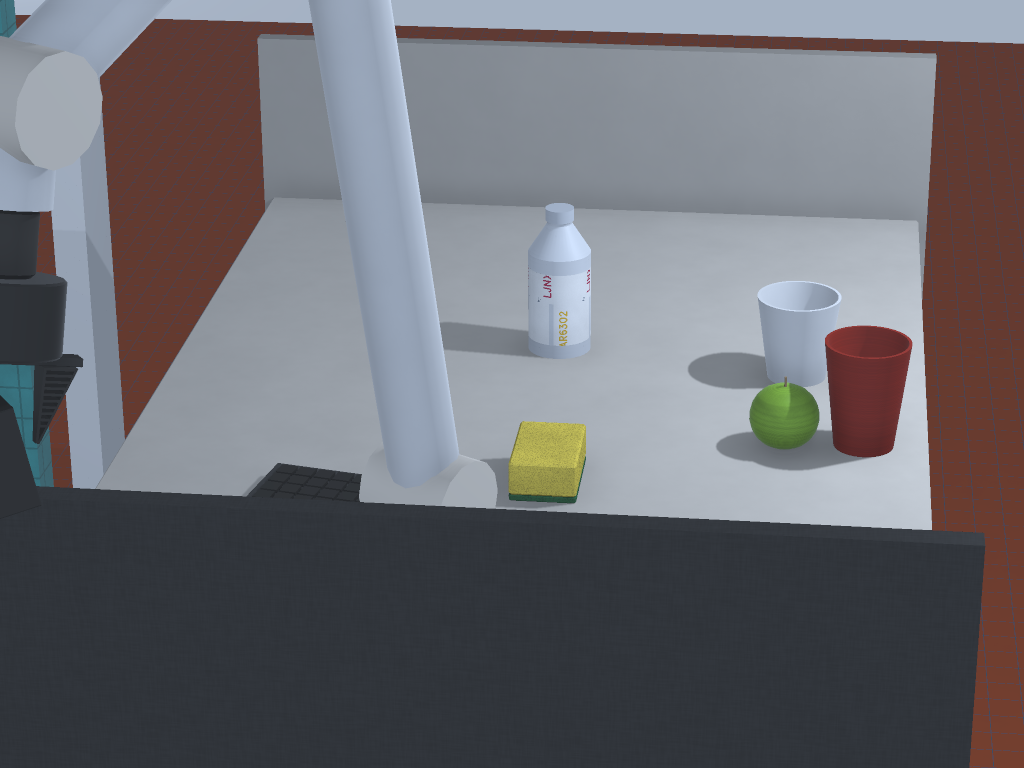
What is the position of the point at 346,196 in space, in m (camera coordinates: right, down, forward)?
(-0.126, -0.143, 2.046)

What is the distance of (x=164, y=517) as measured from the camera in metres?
1.90

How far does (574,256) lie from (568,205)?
5.6cm

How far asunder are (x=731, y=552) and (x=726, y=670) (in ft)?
0.31

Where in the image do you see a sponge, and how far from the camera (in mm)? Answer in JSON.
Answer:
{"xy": [547, 462], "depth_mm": 2492}

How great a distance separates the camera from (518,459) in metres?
2.50

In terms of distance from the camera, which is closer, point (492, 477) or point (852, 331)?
point (492, 477)

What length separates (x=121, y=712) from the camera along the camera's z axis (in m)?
1.97

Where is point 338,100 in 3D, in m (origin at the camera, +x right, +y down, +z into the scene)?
(-0.129, -0.211, 1.996)

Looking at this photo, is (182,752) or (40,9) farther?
(182,752)

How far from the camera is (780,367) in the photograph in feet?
8.99

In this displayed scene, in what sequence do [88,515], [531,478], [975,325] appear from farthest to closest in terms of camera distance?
1. [975,325]
2. [531,478]
3. [88,515]

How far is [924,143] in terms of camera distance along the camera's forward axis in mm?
3163

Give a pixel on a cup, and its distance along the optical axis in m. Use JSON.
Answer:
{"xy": [797, 329], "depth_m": 2.711}

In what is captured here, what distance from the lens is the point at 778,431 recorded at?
8.450 ft

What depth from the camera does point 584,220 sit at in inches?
126.34

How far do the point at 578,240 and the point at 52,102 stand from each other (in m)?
1.12

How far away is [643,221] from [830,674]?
137.7cm

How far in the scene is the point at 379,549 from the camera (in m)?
1.89
